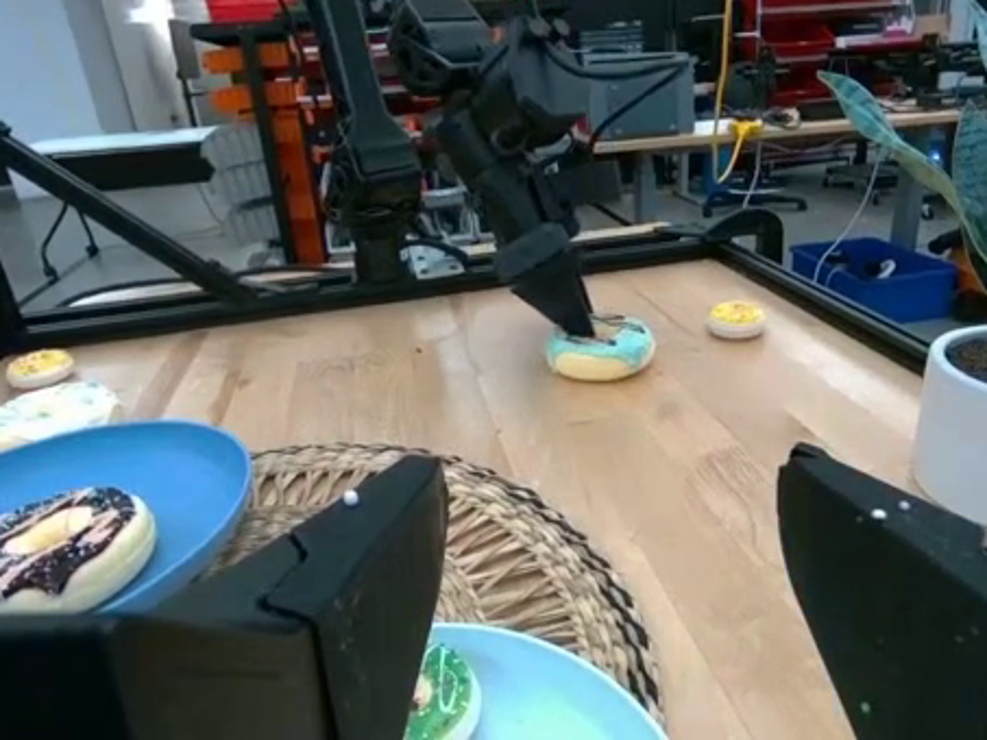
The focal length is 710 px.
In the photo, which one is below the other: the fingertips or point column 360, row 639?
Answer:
point column 360, row 639
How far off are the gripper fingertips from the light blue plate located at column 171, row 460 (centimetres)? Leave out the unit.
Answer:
38.0
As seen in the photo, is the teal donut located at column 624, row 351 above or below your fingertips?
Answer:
above
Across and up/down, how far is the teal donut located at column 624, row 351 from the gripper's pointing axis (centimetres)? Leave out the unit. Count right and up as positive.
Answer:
(4.4, -12.3)
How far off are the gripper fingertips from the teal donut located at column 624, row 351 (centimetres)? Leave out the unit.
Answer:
41.0
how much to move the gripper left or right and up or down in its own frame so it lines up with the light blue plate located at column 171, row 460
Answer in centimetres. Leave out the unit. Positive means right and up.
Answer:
(-23.1, -14.6)
